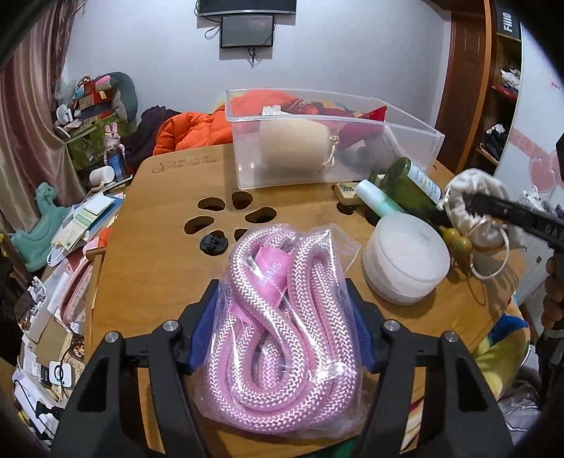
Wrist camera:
Q1. I need to know which is nearer the camera, the spot at column 280, row 377 or the spot at column 335, row 48. Return JSON.
A1. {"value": "spot at column 280, row 377"}

Q2. What's the straight distance from the spot at column 304, row 322 over to the spot at column 335, row 48 in inches? Return JSON.
A2. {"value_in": 79.3}

Q3. The spot at column 304, row 322 is how far from the camera in inches? Return JSON.
A3. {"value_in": 3.6}

Q4. From the camera's viewpoint, is the spot at column 287, row 76 closer in than the spot at column 277, row 412? Return JSON.
A4. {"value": false}

Q5. Given 9 inches, is the spot at column 154, row 151 nearer the camera than that? Return JSON.
A5. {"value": false}

Q6. Depth reading at the spot at column 347, row 242 in inches? Return JSON.
A6. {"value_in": 6.5}

Q7. Estimate the real-world distance between the spot at column 154, row 151 and the spot at column 280, row 377. In inches, please. Return JSON.
A7. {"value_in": 18.9}

